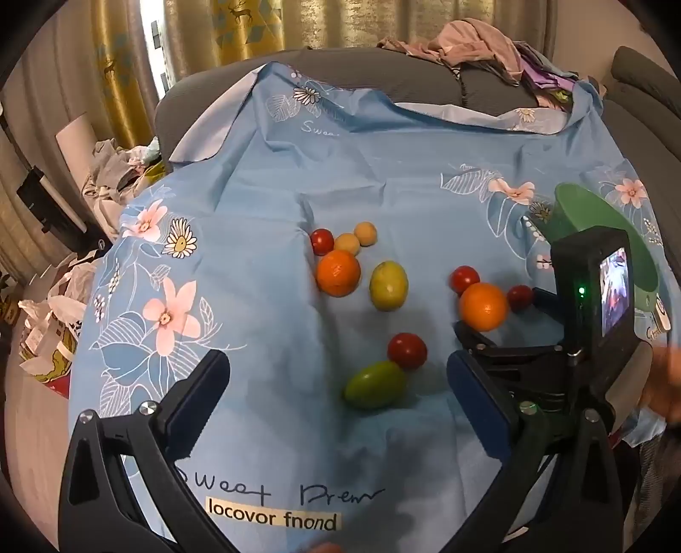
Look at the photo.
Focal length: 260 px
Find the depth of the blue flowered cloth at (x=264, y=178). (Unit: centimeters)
Approximately 38.0 centimeters.
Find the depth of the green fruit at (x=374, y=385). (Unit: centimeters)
Approximately 16.9 centimeters.
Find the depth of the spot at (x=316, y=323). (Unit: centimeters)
Approximately 19.7 centimeters.
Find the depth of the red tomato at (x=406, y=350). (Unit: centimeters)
Approximately 18.7 centimeters.
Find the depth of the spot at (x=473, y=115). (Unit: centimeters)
Approximately 48.5 centimeters.
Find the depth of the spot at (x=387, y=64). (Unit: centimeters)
Approximately 45.4 centimeters.
